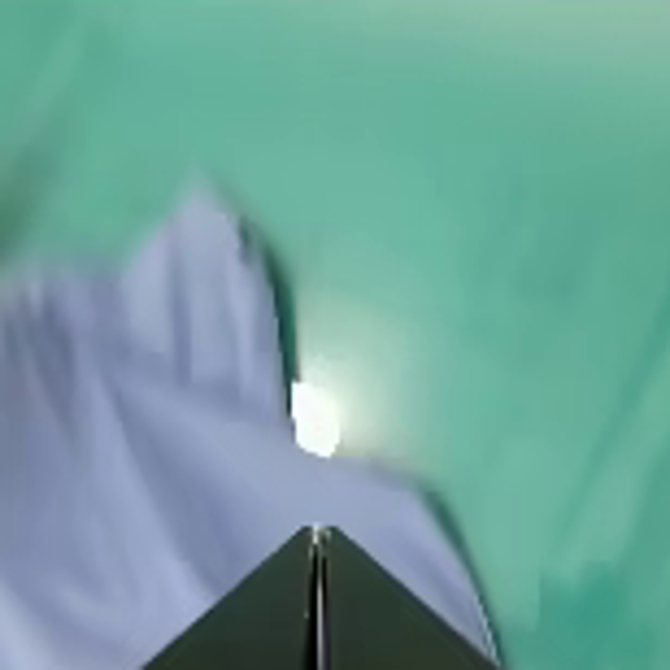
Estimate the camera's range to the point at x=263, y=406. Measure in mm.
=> 540 millimetres
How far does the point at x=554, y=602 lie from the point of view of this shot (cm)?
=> 48.2 centimetres
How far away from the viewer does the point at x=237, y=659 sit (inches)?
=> 4.5 inches
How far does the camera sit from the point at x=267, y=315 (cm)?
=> 55.0 centimetres
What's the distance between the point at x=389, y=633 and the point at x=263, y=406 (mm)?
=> 419 millimetres
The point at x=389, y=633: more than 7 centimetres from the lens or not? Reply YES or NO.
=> YES
